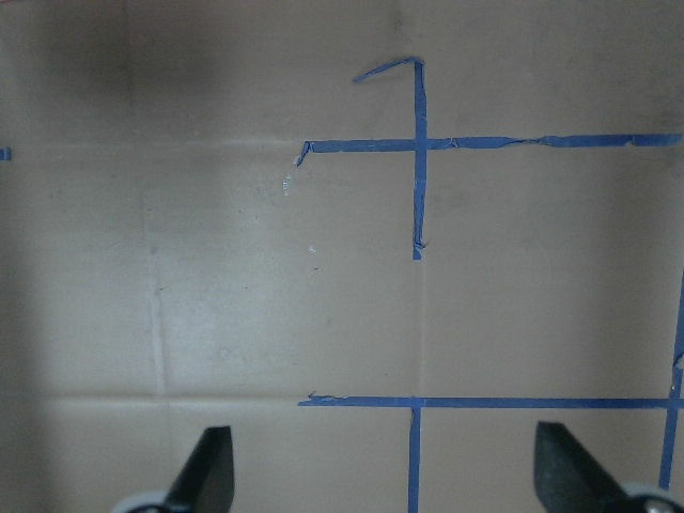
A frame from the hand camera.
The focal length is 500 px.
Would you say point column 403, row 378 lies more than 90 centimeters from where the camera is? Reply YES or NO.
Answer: NO
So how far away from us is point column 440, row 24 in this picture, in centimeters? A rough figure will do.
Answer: Point column 440, row 24 sits about 42 centimeters away.
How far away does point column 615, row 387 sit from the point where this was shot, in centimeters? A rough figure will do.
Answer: It's about 46 centimeters away.
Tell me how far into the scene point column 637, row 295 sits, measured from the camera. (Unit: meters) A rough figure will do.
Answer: That's 0.45 meters.
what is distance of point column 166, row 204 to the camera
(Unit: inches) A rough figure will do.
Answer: I'd say 18 inches.
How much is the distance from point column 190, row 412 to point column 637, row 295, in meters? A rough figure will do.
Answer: The distance is about 0.43 meters.
